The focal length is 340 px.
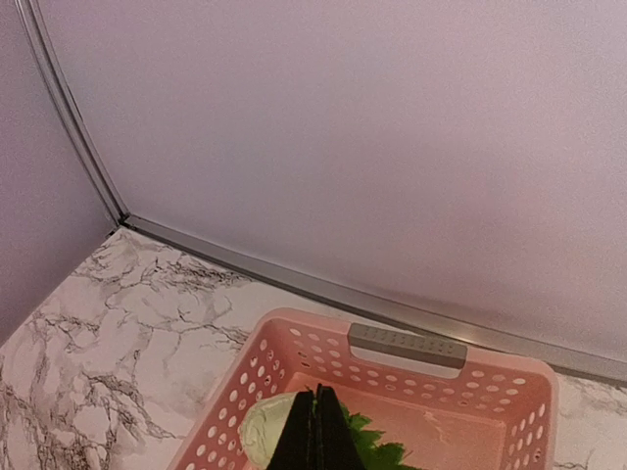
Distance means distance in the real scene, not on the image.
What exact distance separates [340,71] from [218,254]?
11.72 inches

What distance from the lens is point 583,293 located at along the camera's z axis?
0.209 m

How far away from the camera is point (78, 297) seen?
16.33 inches

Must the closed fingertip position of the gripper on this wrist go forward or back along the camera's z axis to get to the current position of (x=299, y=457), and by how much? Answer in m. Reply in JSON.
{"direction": "back", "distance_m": 0.034}

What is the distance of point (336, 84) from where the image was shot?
0.226 m

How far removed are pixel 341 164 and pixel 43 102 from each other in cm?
52.9

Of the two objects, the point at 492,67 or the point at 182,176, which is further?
the point at 182,176

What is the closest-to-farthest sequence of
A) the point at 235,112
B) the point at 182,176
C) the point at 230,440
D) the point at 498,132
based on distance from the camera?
1. the point at 498,132
2. the point at 230,440
3. the point at 235,112
4. the point at 182,176

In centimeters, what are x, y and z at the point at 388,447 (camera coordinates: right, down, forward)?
(6.3, 16.5, 21.7)

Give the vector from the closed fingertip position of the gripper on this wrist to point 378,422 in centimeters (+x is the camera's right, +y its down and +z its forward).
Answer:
(5.5, 10.0, 14.2)

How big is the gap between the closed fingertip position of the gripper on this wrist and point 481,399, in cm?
17.7

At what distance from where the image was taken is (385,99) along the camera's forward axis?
0.704 feet

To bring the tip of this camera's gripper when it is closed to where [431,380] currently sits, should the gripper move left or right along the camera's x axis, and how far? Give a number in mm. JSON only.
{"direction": "right", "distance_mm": 86}

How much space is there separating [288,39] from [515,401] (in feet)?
1.013

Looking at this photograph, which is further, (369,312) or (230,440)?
(369,312)

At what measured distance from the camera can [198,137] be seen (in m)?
0.344

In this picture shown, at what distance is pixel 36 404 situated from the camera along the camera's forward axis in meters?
0.279

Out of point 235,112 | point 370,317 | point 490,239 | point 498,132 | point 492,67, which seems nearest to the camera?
point 492,67

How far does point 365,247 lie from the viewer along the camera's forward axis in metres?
0.316

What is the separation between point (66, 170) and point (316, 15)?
0.532m

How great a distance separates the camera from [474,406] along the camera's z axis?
0.690ft

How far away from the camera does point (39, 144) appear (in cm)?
43.9

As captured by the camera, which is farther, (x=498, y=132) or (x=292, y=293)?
(x=292, y=293)

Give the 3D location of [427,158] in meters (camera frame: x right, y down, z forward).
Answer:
(0.086, -0.053, 0.226)

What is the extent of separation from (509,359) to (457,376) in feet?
0.125

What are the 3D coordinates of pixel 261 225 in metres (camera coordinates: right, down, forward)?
(-0.052, -0.008, 0.384)

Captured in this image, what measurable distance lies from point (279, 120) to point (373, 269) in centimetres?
16.8
